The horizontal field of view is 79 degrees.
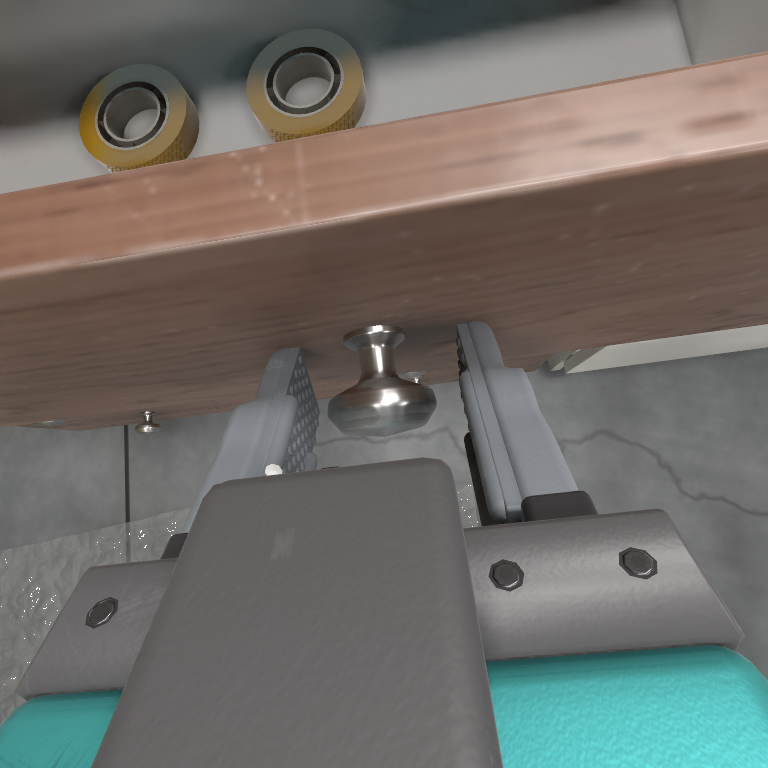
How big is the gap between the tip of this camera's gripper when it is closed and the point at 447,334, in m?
0.03

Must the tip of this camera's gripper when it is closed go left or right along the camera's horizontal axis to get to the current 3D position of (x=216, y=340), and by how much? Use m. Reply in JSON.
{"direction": "left", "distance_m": 0.049}

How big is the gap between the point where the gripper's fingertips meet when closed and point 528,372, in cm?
68.6

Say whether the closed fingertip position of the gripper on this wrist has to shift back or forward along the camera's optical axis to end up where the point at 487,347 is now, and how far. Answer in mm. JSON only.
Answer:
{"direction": "back", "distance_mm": 26}

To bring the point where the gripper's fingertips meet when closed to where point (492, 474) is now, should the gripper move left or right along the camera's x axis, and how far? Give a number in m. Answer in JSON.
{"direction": "right", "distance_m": 0.022}

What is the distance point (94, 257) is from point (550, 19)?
0.739 ft

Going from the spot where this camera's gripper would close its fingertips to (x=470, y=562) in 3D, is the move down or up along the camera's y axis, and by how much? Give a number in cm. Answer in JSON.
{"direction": "down", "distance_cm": 3.1}

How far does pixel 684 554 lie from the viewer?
63mm

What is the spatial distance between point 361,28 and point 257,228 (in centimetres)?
19.5

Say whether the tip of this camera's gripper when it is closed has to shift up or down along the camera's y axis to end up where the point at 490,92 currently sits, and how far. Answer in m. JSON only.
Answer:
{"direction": "up", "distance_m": 0.124}

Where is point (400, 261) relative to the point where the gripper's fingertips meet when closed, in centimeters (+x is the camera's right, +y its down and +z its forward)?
(0.4, -2.1, -6.0)

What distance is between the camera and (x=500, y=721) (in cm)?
5.1

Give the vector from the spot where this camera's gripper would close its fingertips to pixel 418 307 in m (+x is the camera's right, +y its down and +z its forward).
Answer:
(0.010, -0.017, -0.030)

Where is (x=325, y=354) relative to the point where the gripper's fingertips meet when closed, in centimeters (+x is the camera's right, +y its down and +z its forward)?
(-2.1, -0.6, 1.0)

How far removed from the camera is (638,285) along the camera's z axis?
0.432 feet

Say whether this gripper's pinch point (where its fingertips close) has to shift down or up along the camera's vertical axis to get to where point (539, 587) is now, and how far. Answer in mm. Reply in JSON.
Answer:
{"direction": "down", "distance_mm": 32}

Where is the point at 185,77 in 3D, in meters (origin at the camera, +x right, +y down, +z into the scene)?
(-0.096, -0.148, 0.224)

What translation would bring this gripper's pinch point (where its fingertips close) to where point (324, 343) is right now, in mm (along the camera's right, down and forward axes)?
(-20, -9, -5)

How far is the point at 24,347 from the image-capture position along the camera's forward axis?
0.406 feet

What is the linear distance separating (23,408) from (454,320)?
188 mm
